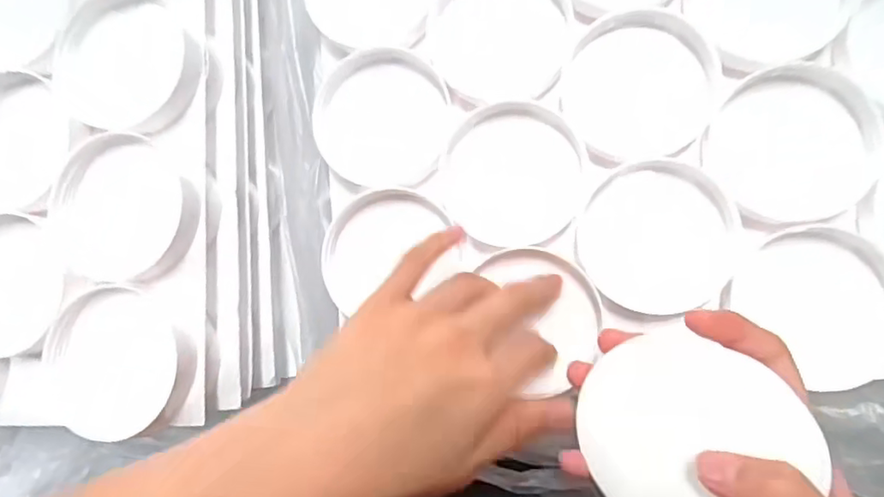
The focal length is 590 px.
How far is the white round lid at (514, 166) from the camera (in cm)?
32.0
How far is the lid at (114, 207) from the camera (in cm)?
31.1
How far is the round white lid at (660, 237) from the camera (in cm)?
30.2
